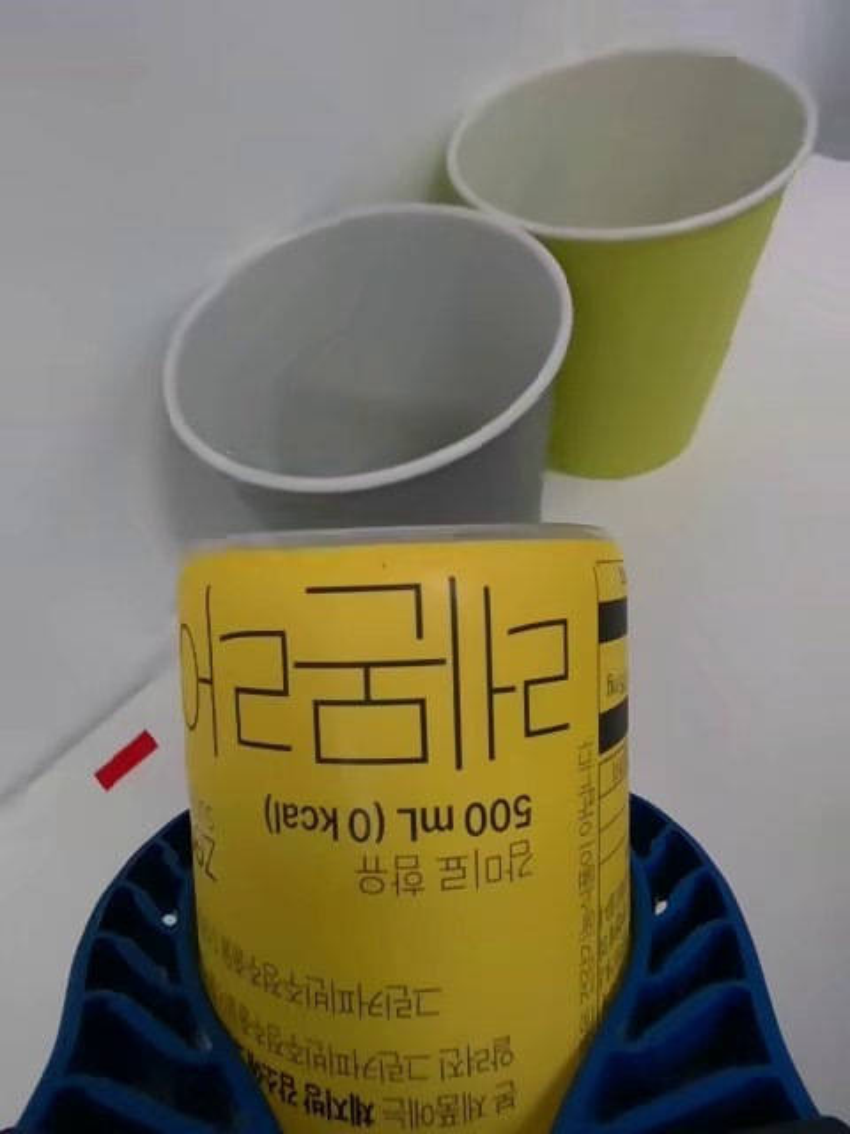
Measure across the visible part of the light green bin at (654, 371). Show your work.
Actual size: about 18.5 cm
Edges: (451, 183), (742, 304)
Size in pixels = sqrt((742 - 451)^2 + (304 - 183)^2) = 315 px
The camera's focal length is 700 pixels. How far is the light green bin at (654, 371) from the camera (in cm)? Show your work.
Depth = focal length * actual size / size in pixels = 700 * 18.5 / 315 = 41.1 cm
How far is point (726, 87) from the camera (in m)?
0.442
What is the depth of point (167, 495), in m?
0.445
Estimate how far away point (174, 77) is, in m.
0.322
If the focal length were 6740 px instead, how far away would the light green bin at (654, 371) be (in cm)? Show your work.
Depth = focal length * actual size / size in pixels = 6740 * 18.5 / 315 = 395.8 cm
